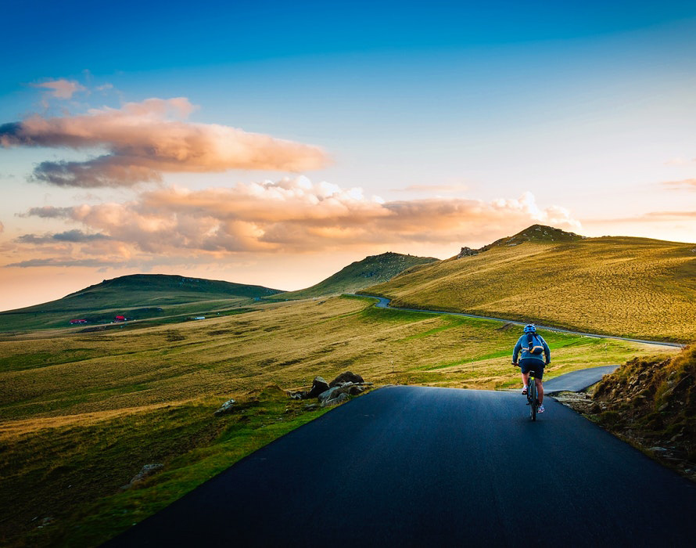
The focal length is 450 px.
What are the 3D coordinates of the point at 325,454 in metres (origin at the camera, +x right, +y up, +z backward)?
(-0.57, -4.63, -11.61)

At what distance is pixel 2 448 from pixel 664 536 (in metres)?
39.3

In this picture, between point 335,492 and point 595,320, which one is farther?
point 595,320

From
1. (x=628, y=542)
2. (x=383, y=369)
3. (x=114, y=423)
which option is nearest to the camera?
(x=628, y=542)

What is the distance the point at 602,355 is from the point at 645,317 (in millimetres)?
30071

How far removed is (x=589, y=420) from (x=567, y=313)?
6425 cm

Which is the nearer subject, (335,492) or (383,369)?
(335,492)

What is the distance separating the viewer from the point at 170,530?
25.3 ft

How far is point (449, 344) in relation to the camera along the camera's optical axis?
68500 millimetres

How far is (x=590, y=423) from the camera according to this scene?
15.1 metres

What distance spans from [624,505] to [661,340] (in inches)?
2197

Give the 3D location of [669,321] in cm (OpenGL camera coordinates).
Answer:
(4424, -650, -6209)

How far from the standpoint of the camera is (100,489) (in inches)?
822

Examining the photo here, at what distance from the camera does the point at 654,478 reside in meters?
9.59

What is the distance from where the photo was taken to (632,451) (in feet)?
38.4

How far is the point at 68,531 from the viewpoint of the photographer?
8.65m

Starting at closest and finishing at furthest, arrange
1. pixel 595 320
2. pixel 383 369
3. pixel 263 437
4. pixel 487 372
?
1. pixel 263 437
2. pixel 487 372
3. pixel 383 369
4. pixel 595 320

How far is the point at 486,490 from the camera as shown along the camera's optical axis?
28.9 feet

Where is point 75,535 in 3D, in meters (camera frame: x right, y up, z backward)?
(-5.01, -4.81, -8.30)

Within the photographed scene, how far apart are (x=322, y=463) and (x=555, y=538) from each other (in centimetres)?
550

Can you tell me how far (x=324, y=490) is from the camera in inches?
354

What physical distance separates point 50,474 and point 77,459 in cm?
196

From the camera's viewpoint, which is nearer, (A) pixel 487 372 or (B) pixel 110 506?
(B) pixel 110 506
